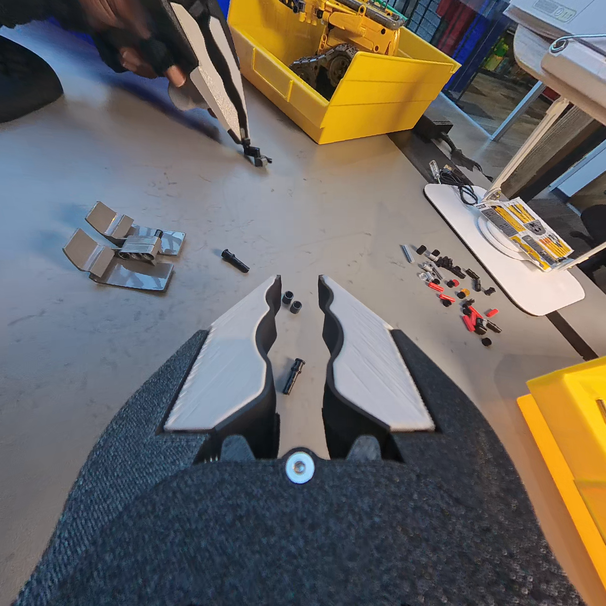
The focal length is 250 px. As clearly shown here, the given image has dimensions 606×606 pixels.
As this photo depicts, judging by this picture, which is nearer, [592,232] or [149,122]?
[149,122]

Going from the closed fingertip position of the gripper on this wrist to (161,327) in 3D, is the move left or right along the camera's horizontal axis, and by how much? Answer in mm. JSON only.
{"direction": "left", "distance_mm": 90}

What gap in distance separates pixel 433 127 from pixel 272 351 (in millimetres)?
528

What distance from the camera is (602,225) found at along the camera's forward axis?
4.489ft

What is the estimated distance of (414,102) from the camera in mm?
410

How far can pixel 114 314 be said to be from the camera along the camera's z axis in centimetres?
15.7

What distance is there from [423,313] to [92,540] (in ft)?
0.811

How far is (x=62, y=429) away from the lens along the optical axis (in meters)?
0.123

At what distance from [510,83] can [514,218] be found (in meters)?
6.556

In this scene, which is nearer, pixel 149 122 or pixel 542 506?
pixel 542 506

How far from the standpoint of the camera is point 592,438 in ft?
0.510

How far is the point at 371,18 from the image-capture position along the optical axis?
31.4 cm

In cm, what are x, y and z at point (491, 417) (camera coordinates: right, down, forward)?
(14.9, 9.0, 20.1)

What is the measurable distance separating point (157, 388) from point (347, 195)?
0.295 metres

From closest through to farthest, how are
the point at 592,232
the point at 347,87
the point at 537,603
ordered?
the point at 537,603 < the point at 347,87 < the point at 592,232

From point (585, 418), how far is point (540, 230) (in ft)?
1.283

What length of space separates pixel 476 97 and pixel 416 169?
5.217m

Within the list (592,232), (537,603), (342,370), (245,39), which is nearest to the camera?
(537,603)

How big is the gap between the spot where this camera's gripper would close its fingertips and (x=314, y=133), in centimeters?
28.0

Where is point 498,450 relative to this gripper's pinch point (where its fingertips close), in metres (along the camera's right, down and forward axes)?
(0.045, 0.048, -0.094)

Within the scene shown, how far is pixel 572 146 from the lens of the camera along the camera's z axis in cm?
171.5

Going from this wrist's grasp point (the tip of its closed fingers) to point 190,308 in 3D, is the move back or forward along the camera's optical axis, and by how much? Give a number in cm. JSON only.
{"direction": "forward", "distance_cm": 2.1}

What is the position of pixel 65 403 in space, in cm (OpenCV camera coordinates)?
(-12.0, 5.1, 12.8)

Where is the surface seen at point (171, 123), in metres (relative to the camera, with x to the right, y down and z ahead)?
(-0.142, -0.194, 0.274)

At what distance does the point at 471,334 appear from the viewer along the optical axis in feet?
0.798

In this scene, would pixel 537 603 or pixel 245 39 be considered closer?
pixel 537 603

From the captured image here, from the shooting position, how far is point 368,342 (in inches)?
3.49
